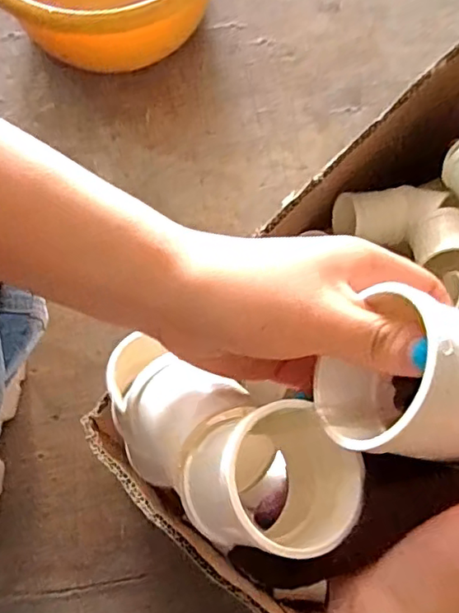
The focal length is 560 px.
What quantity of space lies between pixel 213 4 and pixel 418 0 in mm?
317

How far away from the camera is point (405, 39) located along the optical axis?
37.40 inches

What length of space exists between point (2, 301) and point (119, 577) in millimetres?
427

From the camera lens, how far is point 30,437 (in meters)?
0.69

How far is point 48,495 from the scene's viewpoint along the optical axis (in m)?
0.65

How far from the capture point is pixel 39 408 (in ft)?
2.31

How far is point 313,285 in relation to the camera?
20.5 cm

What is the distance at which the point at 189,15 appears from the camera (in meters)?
0.82

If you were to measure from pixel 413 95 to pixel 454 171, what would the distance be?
3.09 inches

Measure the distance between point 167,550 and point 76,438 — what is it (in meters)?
0.18

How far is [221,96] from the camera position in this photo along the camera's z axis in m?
0.91

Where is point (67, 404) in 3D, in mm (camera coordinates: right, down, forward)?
(-213, 132, 708)

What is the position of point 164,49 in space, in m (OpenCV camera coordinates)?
(-0.097, -0.349, 0.851)

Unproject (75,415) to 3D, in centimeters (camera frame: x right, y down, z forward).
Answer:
(-20.2, 14.6, 69.9)

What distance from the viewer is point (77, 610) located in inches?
24.06

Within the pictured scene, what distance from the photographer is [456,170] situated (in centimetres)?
54.7
